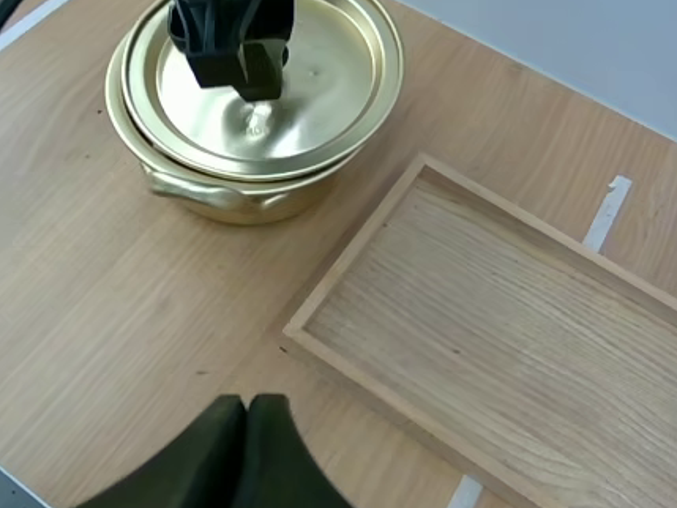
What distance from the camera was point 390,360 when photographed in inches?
14.17

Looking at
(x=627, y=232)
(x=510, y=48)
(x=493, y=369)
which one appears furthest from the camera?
(x=510, y=48)

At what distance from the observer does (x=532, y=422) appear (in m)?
0.35

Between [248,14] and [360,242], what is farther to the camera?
[360,242]

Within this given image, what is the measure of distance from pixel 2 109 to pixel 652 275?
18.29 inches

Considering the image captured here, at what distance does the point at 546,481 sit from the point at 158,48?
341mm

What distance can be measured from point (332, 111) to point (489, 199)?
0.12 metres

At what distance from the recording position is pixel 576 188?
0.44m

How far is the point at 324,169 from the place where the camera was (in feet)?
1.13

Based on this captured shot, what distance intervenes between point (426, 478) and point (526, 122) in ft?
0.90

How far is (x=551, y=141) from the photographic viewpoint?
46.2 centimetres

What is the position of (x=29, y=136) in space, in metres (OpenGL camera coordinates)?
(-0.215, 0.082, -0.418)

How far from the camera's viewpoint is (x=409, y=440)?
13.64 inches

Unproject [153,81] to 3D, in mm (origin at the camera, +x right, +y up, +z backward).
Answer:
(-111, 104, -365)

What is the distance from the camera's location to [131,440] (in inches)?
13.04

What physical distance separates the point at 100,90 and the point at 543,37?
13.25 inches

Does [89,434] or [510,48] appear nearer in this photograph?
[89,434]

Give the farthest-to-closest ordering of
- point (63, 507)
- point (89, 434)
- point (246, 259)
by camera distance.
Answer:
point (246, 259) → point (89, 434) → point (63, 507)

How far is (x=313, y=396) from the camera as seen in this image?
35.4 cm

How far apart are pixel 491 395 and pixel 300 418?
0.11 m

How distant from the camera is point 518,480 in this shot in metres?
0.32

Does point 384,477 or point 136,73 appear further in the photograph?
point 136,73

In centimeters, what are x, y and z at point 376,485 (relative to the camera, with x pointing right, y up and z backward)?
(2.0, -12.6, -33.4)
